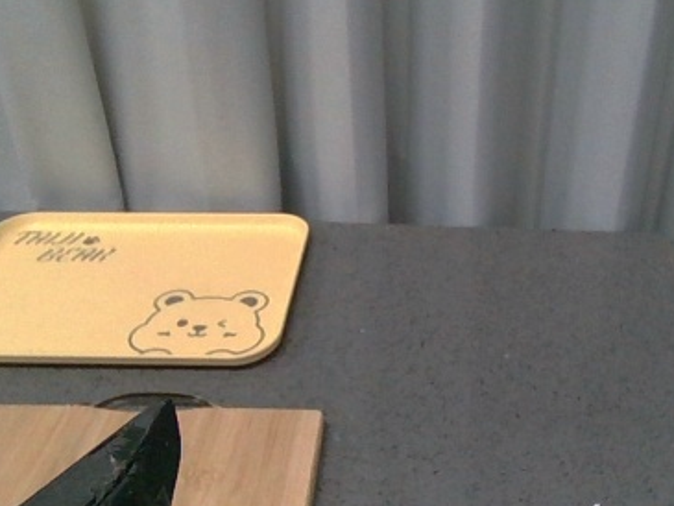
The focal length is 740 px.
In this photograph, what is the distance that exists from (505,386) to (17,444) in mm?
327

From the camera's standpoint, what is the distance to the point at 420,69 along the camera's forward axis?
0.683m

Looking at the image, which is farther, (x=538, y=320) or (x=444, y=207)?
(x=444, y=207)

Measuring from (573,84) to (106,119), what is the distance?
17.68 inches

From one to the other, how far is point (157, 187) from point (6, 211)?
0.566 ft

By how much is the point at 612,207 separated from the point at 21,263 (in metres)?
0.563

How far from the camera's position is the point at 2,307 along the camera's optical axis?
64.6 centimetres

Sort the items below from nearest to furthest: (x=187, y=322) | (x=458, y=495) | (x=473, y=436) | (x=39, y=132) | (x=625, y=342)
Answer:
(x=458, y=495) < (x=473, y=436) < (x=625, y=342) < (x=187, y=322) < (x=39, y=132)

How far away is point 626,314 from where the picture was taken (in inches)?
23.28

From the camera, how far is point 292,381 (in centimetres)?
54.2

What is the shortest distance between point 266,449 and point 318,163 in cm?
34.2

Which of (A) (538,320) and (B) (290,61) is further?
(B) (290,61)

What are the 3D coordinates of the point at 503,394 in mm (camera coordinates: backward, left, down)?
(-514, -118, 100)

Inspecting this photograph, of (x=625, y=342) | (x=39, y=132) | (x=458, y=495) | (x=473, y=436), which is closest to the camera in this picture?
(x=458, y=495)

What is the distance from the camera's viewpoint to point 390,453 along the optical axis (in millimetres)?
472

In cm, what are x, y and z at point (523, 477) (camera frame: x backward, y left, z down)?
(-44.7, -11.6, 13.9)

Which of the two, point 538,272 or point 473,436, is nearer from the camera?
point 473,436

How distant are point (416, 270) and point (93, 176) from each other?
337 mm

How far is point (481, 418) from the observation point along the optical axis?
1.625 feet

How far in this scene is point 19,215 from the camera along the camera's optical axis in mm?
776

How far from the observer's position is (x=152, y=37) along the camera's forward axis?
0.670m

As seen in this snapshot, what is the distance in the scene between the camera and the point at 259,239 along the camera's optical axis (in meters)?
0.727

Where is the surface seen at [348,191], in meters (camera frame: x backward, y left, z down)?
(-0.730, -0.012, -0.061)
